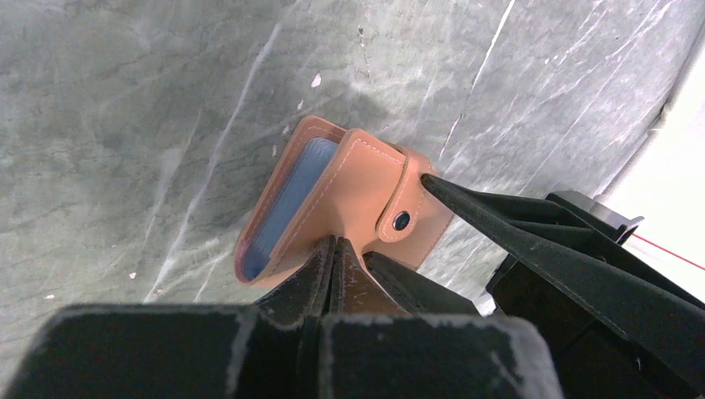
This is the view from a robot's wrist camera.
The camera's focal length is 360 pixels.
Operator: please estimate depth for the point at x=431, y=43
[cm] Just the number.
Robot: 15.4
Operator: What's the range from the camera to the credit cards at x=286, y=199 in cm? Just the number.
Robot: 13.9
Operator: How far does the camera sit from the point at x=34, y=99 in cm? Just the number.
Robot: 8.3
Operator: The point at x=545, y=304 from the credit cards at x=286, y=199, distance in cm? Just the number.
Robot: 13.0
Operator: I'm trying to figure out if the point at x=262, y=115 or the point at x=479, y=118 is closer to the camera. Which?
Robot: point at x=262, y=115
